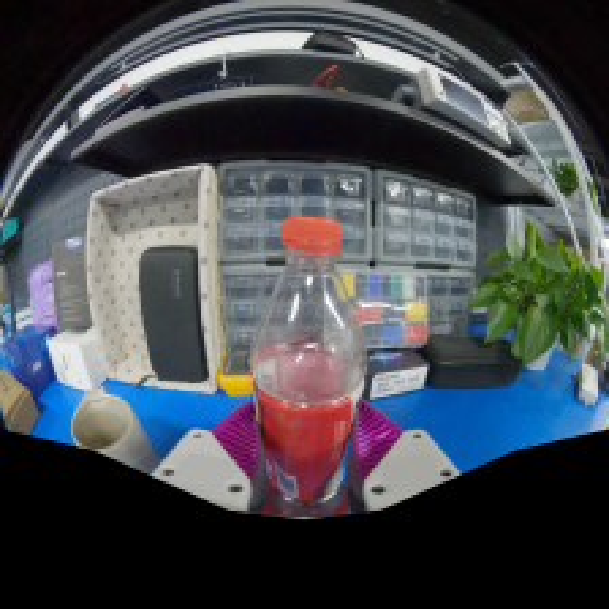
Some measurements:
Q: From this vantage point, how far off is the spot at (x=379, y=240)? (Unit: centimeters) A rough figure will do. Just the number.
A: 41
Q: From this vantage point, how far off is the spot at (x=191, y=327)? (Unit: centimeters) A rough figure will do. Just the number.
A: 32
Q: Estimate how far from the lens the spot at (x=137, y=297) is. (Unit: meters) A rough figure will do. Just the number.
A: 0.37
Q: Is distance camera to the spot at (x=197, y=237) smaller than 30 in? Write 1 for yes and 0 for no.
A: 1
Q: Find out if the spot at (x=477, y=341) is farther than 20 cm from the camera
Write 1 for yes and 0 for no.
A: 1
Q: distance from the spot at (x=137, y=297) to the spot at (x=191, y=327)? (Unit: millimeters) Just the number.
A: 166
